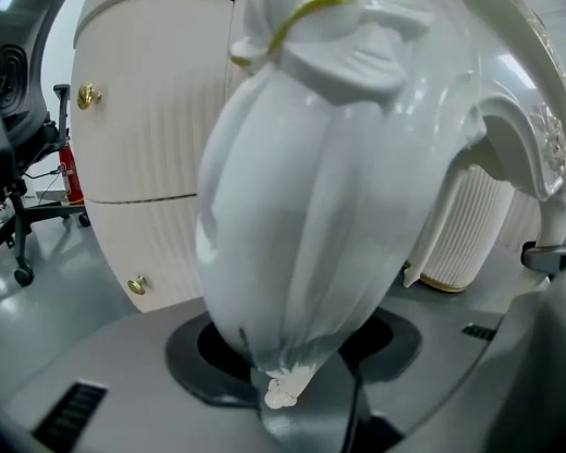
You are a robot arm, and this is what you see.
dist the spot at <181, 205> to the spot at <169, 145> (cm): 11
the spot at <197, 125> / the spot at <185, 186> distance (cm): 11
camera depth of the spot at <181, 205> (cm): 28
the spot at <197, 125> camera depth (cm): 22
the spot at <164, 139> camera range (cm): 22
the spot at <169, 145> range from camera (cm): 23
measured depth of the spot at <185, 186> (cm): 27
